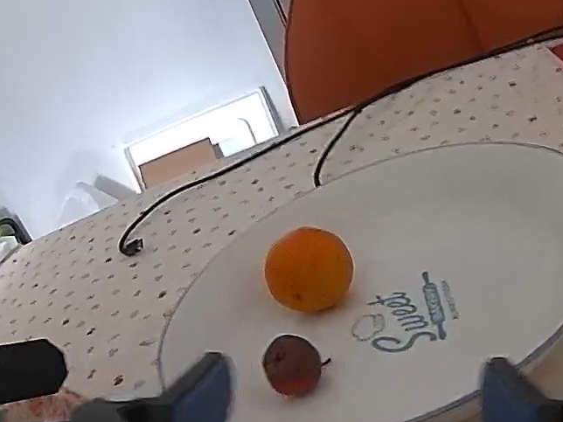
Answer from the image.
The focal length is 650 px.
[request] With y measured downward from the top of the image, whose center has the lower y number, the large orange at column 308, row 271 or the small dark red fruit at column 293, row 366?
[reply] the large orange
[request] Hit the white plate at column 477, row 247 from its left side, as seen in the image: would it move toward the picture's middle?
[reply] no
